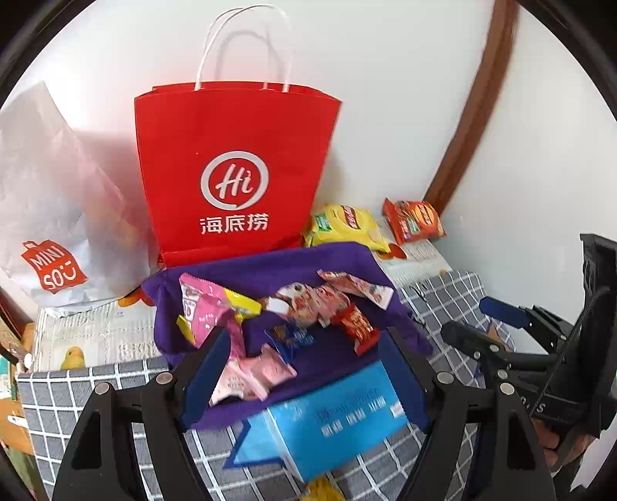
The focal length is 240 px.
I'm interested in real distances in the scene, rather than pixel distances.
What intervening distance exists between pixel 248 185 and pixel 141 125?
6.02 inches

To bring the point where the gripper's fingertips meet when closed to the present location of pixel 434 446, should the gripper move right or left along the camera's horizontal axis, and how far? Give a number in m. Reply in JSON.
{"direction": "right", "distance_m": 0.035}

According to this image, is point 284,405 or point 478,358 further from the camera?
point 284,405

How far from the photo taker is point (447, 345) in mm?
346

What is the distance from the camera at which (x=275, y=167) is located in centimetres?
27.1

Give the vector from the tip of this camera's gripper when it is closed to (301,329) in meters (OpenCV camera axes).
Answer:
(-0.004, 0.046, 0.174)

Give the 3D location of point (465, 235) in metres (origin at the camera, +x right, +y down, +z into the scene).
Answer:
(0.469, -0.095, 0.572)

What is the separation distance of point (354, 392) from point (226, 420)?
139 millimetres

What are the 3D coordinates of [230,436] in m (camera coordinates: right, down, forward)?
(-0.083, 0.189, 0.208)

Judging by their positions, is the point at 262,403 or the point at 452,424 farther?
the point at 262,403

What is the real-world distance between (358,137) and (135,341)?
0.51 metres

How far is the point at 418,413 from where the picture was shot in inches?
2.52

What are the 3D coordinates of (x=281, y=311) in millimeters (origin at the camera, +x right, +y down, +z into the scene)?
(-25, 49, 263)

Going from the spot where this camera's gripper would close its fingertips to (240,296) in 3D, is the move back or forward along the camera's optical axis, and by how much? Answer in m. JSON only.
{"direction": "forward", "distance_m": 0.125}

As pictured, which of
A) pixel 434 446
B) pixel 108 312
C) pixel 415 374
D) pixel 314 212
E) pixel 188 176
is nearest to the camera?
pixel 434 446

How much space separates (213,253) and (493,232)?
66.6cm

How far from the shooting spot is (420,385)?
0.07 m

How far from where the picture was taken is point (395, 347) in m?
0.10

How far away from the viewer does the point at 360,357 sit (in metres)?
0.30

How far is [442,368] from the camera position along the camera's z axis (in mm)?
313

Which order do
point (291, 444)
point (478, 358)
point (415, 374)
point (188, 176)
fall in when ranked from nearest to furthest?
point (415, 374)
point (478, 358)
point (291, 444)
point (188, 176)

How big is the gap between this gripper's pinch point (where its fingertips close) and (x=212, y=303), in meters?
0.15

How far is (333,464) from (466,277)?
0.53m

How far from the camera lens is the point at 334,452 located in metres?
0.18

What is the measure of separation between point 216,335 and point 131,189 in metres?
0.34

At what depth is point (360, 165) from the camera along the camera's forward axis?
1.523 ft

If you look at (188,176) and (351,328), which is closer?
(188,176)
